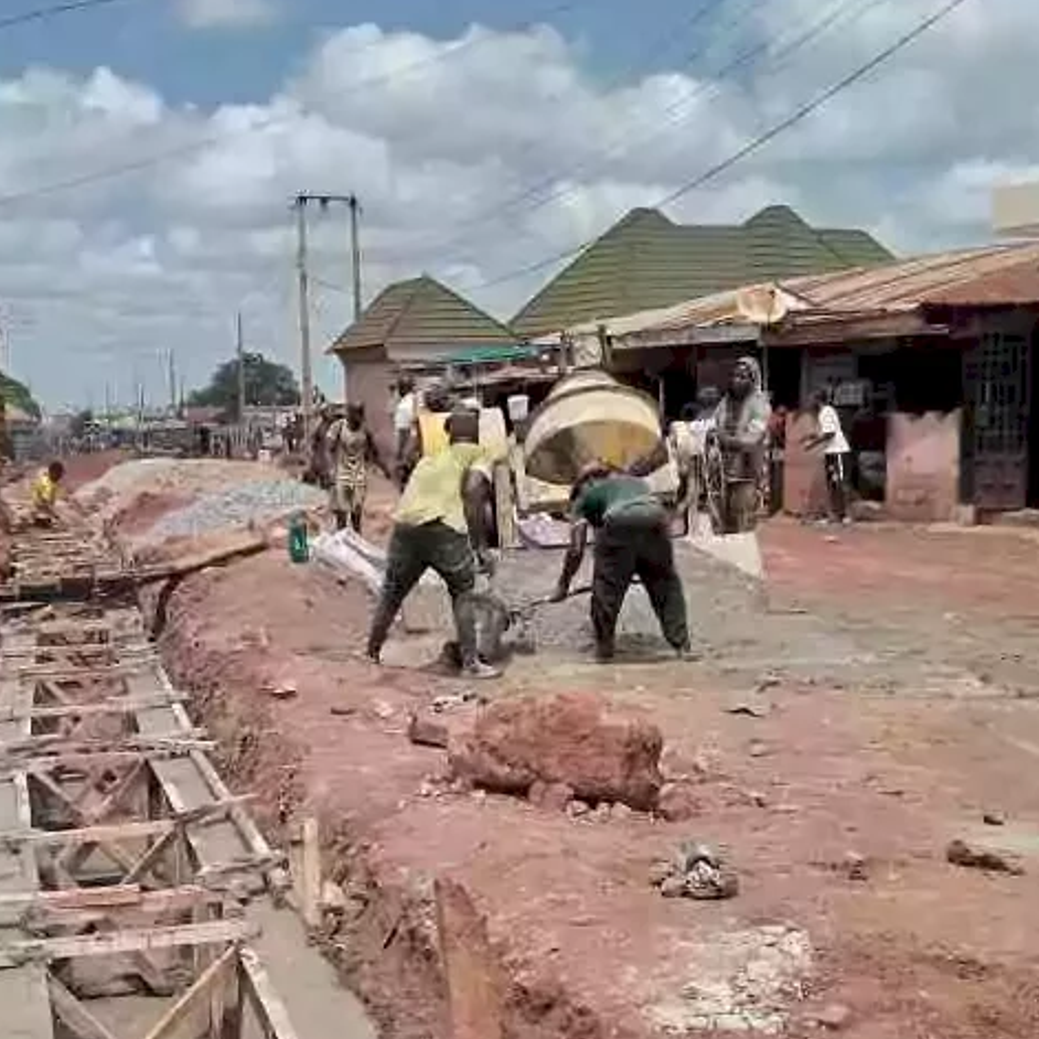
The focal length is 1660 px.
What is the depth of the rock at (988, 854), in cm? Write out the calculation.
Endpoints: (945, 849), (1022, 866)
Real size ≈ 29.4 cm
Size in the image = √((1022 - 945)² + (866 - 849)²) = 79 px
Depth = focal length × real size / size in the image = 1660 × 29.4 / 79 = 617.8 cm
